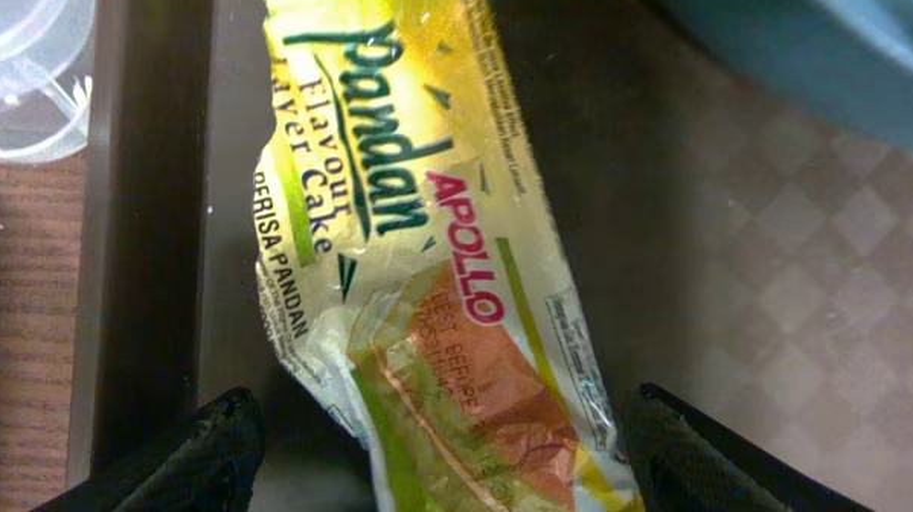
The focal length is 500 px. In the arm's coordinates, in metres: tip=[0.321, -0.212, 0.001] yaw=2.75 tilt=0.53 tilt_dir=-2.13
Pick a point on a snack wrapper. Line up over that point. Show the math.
Snack wrapper: at (424, 320)
Spot straight below the gripper: (434, 413)
Error right in the image: about -0.002 m
Error up in the image: about 0.019 m
Image right, in the arm's axes = (cos(yaw), sin(yaw)) = (cos(2.75), sin(2.75)) = (-0.924, 0.382)
Image up, in the arm's axes = (-sin(yaw), cos(yaw)) = (-0.382, -0.924)
Move = error right * image right + error up * image up = -0.002 * (-0.924, 0.382) + 0.019 * (-0.382, -0.924) = (-0.005, -0.018) m
Target = tip + move = (0.321, -0.212) + (-0.005, -0.018) = (0.316, -0.230) m
Distance to move = sqrt((-0.005)^2 + (-0.018)^2) = 0.019 m
Lined up before the move (within 0.02 m)? 0.019 < 0.02, so yes
